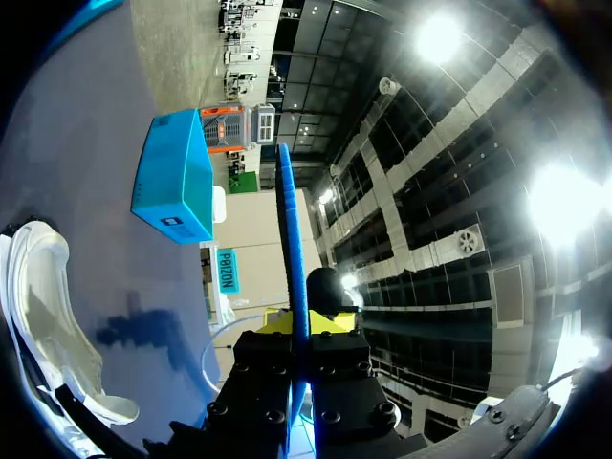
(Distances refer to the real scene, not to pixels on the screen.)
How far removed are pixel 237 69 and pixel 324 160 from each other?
19.998ft

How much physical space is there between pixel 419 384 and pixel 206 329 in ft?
25.921

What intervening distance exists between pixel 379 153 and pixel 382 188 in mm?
1382

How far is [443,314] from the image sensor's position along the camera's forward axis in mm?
4728

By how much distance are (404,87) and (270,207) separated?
611.7 centimetres

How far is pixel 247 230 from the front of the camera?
2583 mm

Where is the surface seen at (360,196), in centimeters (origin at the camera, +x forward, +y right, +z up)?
(774.0, 226.2, 151.2)

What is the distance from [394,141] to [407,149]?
817mm

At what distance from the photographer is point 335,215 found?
9328mm

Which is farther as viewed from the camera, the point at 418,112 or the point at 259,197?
the point at 418,112

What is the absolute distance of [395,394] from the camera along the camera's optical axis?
553.7 centimetres

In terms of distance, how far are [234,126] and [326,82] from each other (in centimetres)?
586.7

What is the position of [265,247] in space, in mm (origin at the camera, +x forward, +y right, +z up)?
(2540, -493, -162)

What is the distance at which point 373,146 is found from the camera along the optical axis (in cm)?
660.8

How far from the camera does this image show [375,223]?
284.05 inches

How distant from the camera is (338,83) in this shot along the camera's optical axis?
6.333m

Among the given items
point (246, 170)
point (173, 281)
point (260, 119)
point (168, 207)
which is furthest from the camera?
point (246, 170)

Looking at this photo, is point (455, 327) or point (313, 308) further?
point (455, 327)

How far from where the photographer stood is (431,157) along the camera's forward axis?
4487mm

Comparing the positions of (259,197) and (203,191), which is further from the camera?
(259,197)

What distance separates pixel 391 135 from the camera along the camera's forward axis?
6197 mm

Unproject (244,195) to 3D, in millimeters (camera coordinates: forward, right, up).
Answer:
(2783, -859, 559)

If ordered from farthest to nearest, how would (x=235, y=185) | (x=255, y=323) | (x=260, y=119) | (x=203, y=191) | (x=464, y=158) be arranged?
(x=235, y=185)
(x=464, y=158)
(x=260, y=119)
(x=255, y=323)
(x=203, y=191)
